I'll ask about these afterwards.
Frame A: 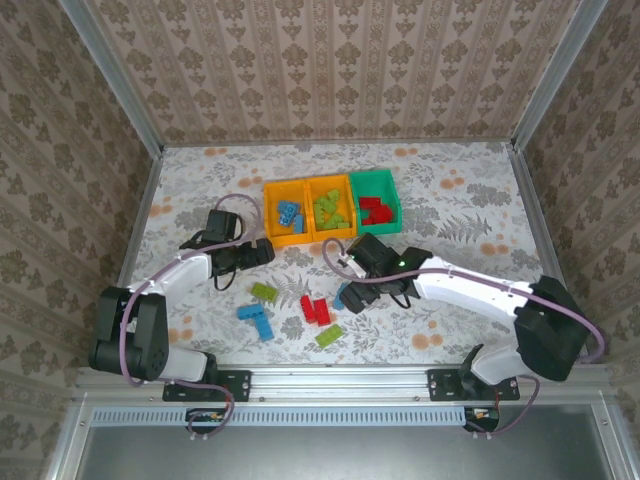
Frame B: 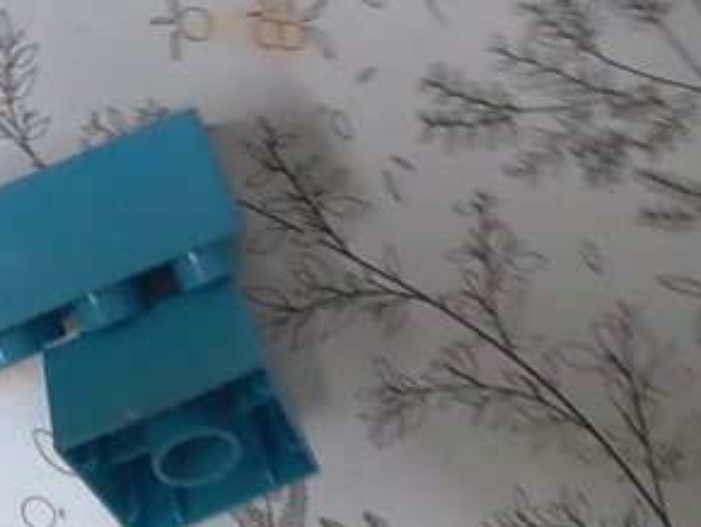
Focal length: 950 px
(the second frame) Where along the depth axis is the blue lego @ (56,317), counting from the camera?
Roughly 5.7 in
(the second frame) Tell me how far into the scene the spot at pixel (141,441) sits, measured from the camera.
Roughly 5.6 in
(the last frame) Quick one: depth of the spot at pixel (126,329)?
Roughly 5.5 in
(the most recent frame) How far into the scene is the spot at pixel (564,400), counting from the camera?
Roughly 6.7 in
